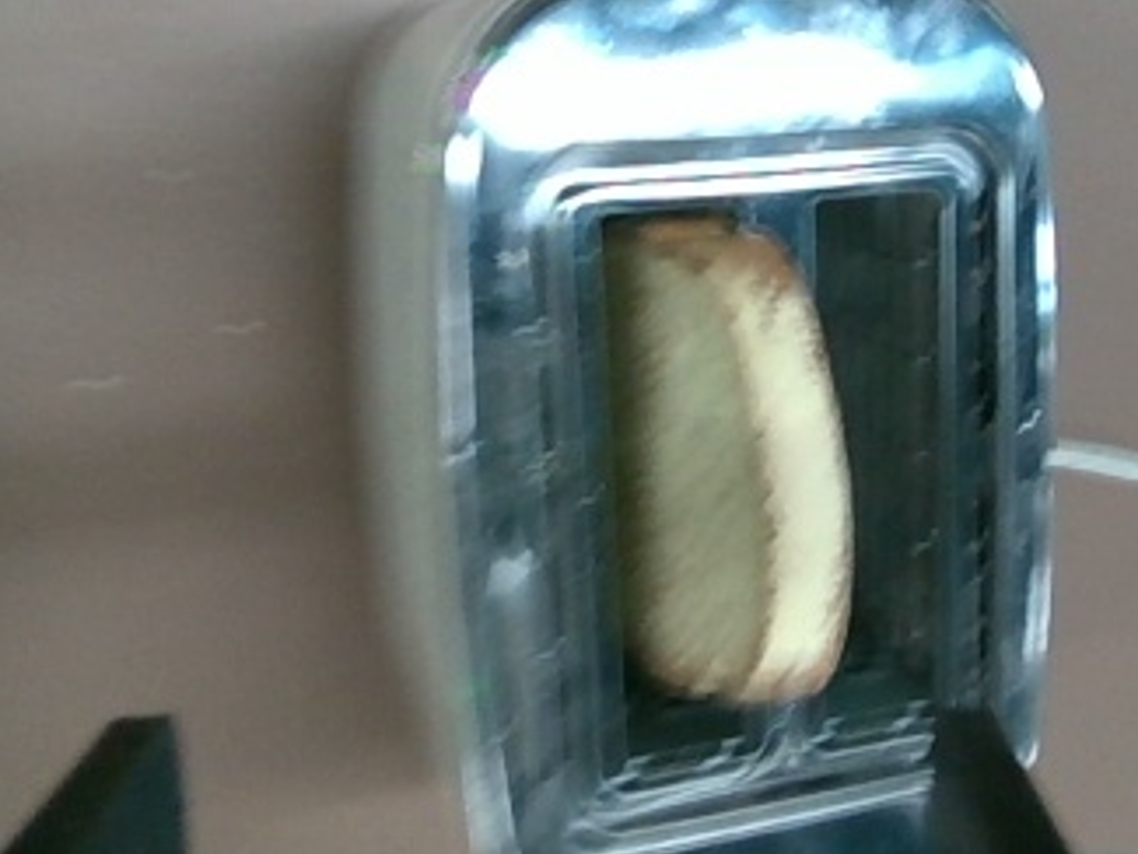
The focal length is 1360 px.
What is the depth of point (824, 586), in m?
0.275
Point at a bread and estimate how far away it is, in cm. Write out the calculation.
Pixel: (733, 533)
Edge pixels: (717, 219), (742, 701)
Size in the image = √((742 − 717)² + (701 − 219)²) = 483 px
True size ≈ 10.5 cm
Depth = focal length × true size / size in the image = 1360 × 10.5 / 483 = 29.6 cm
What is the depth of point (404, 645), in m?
0.486
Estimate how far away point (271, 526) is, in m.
0.467
